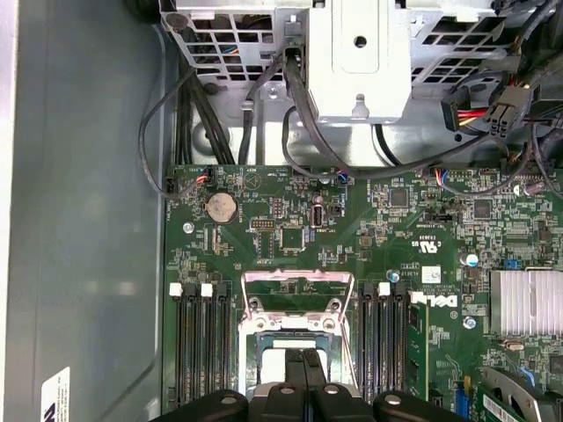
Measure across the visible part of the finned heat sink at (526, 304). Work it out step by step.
Real size ≈ 4.2 cm
Edge pixels: (526, 271), (526, 334)
Apparent size = 334 - 271 = 63 px
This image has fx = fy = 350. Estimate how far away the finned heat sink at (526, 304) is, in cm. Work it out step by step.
Distance = focal length · real size / apparent size = 350 · 4.2 / 63 = 23.3 cm
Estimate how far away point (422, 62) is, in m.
0.221
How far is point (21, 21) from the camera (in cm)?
11.1
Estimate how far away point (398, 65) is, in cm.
16.3
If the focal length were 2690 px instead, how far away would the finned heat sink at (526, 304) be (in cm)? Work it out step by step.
Distance = focal length · real size / apparent size = 2690 · 4.2 / 63 = 179.3 cm
